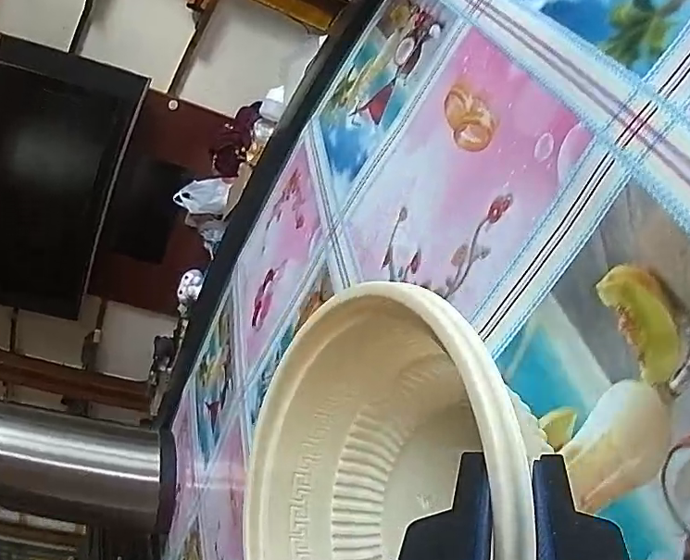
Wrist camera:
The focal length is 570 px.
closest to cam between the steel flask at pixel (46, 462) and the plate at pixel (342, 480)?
the plate
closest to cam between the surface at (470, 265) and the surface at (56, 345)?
the surface at (470, 265)
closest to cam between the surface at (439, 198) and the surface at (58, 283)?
the surface at (439, 198)
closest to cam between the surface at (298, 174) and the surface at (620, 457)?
the surface at (620, 457)
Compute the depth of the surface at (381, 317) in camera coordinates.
16.7 centimetres
